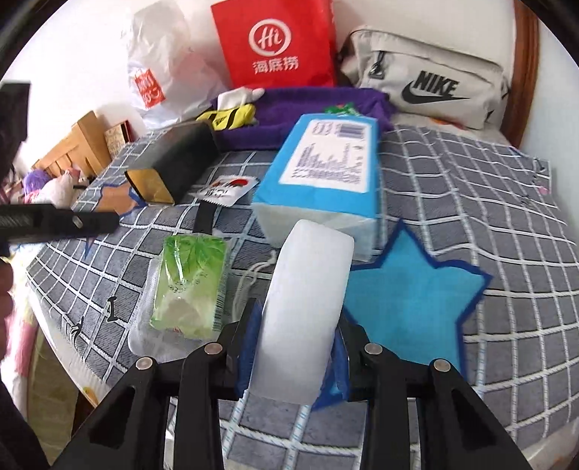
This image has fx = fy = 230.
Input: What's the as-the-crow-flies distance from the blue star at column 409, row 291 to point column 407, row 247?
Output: approx. 44 mm
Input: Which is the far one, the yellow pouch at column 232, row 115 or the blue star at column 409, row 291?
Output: the yellow pouch
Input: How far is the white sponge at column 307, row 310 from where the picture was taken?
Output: approx. 98 mm
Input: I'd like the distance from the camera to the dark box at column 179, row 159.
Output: approx. 253 mm
